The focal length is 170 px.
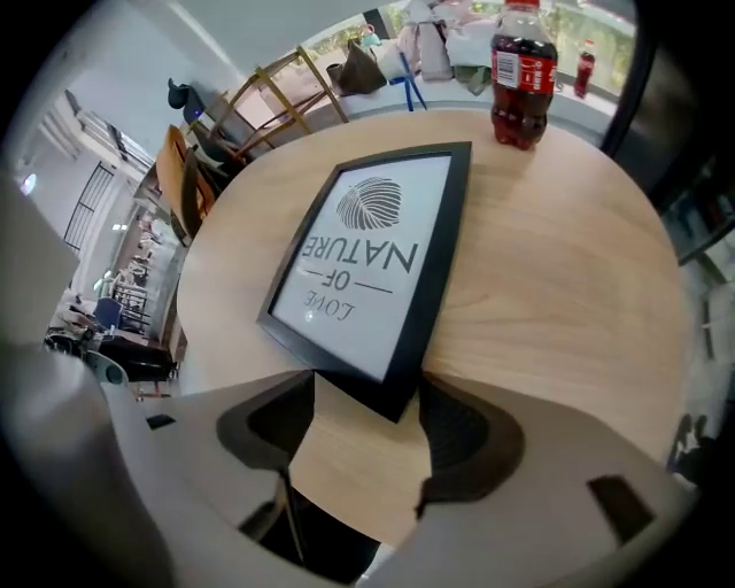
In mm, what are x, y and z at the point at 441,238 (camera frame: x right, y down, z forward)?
(44, -31, 98)

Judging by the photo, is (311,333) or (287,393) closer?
(287,393)

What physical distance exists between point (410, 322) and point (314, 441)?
0.126 m

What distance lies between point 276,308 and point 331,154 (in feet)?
0.826

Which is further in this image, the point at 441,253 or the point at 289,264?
the point at 289,264

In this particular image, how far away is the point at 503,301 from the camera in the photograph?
97mm

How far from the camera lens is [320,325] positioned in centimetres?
11.1

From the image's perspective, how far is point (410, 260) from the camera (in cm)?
10.2

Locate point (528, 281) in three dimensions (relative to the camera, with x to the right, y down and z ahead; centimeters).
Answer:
(10.8, -0.6, 9.3)

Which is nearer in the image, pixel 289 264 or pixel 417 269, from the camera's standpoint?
pixel 417 269

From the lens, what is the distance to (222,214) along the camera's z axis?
36.5 cm

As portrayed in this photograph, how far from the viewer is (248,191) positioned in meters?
0.330

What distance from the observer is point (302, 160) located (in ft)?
0.871

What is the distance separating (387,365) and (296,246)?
114 millimetres

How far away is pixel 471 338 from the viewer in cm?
9.8

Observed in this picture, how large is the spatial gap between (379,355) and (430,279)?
0.169 feet

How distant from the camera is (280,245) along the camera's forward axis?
199mm
